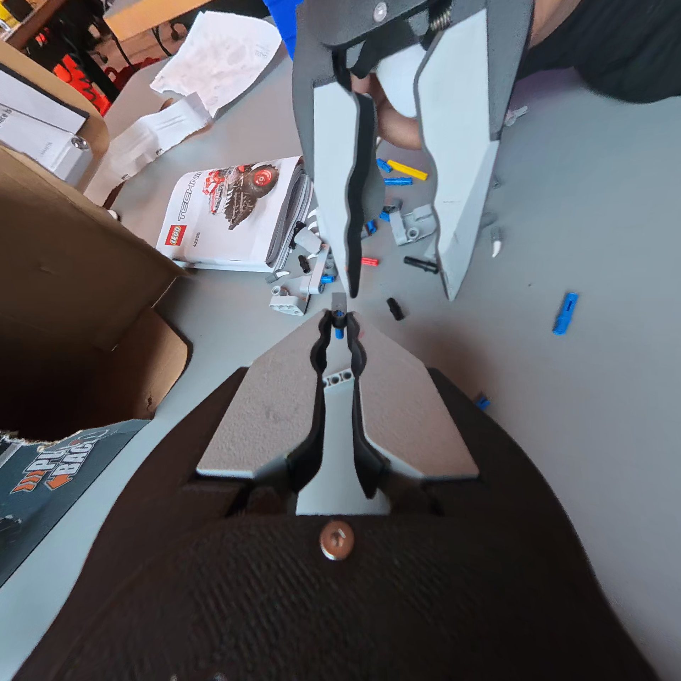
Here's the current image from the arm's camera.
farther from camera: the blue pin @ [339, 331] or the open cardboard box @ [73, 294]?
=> Looks like the open cardboard box.
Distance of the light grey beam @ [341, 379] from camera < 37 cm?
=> Yes
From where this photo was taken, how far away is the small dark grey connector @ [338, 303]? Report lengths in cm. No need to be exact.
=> Looks like 14 cm.
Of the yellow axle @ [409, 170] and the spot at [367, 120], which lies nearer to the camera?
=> The spot at [367, 120], it seems.
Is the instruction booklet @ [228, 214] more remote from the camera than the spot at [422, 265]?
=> Yes
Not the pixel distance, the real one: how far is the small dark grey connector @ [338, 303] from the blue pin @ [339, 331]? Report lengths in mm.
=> It's about 15 mm.
